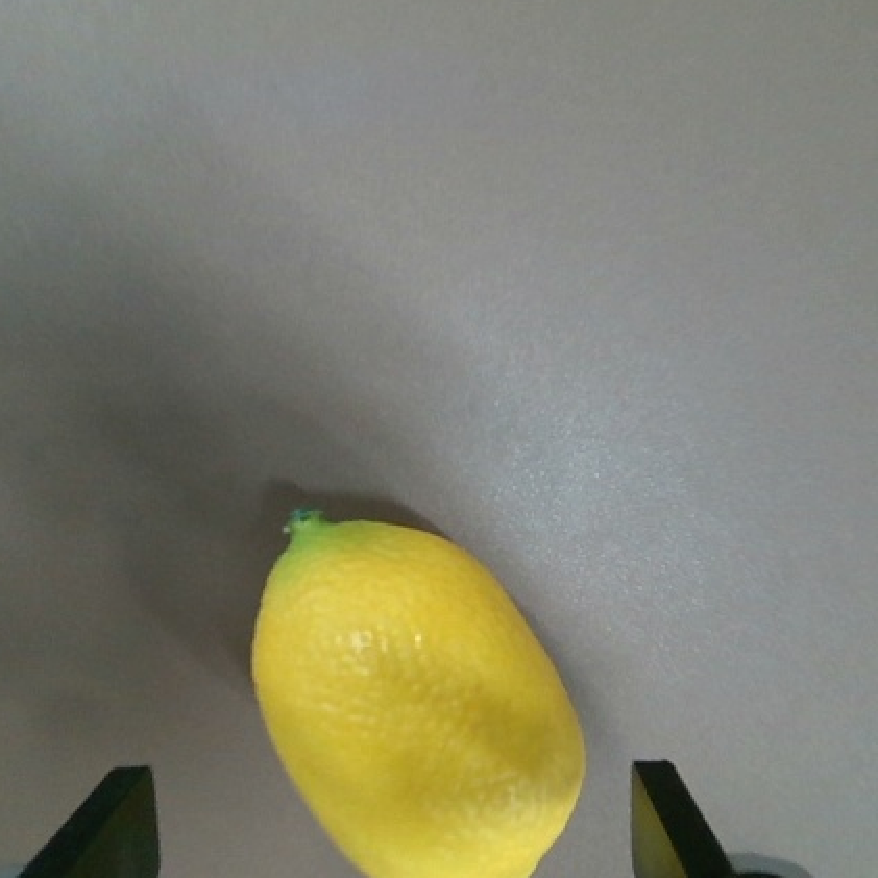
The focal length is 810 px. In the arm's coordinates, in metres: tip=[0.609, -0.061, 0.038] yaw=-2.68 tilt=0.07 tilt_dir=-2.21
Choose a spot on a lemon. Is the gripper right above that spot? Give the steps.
Lemon: pixel (413, 708)
Where the gripper would land: (396, 774)
Error right in the picture: about 0.004 m
Error up in the picture: about 0.017 m
Picture right, in the arm's axes = (cos(yaw), sin(yaw)) = (cos(-2.68), sin(-2.68)) = (-0.895, -0.445)
Picture up, in the arm's axes = (-sin(yaw), cos(yaw)) = (0.445, -0.895)
Move = error right * picture right + error up * picture up = 0.004 * (-0.895, -0.445) + 0.017 * (0.445, -0.895) = (0.004, -0.017) m
New position = tip + move = (0.609, -0.061) + (0.004, -0.017) = (0.613, -0.078) m
Distance to move = sqrt(0.004^2 + (-0.017)^2) = 0.017 m
Lined up (within 0.02 m)? 0.017 < 0.02, so yes
